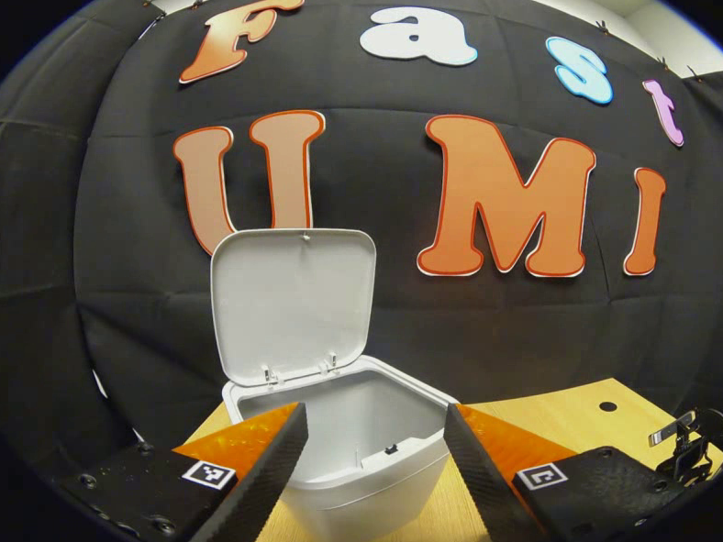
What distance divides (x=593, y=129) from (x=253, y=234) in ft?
2.458

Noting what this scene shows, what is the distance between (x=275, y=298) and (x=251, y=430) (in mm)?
255

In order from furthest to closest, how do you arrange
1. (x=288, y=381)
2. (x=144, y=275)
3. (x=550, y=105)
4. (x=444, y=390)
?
(x=444, y=390)
(x=144, y=275)
(x=550, y=105)
(x=288, y=381)

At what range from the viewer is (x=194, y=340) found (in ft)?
2.043

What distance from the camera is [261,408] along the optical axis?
1.159 ft

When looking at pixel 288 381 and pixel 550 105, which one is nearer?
pixel 288 381

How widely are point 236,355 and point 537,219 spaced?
586mm

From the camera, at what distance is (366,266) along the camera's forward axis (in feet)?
1.392

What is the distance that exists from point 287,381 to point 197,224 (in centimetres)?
41.7

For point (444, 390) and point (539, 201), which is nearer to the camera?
point (539, 201)

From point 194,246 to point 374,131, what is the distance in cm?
46.6

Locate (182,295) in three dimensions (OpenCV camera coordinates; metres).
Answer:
(-0.415, 0.065, 0.586)

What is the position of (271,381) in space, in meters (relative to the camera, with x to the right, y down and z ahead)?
(-0.128, 0.176, 0.371)

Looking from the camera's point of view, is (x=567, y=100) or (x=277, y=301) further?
(x=567, y=100)

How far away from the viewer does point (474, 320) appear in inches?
22.74

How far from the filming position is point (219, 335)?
31.3 cm

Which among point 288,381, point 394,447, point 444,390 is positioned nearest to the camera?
point 394,447

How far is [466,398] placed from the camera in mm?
653

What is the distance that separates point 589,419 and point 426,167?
2.693 feet

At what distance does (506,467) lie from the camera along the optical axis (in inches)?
2.75

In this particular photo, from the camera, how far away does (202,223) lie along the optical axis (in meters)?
0.551

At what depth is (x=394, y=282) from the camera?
559 millimetres

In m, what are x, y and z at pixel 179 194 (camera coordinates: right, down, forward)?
(-0.402, -0.187, 0.536)
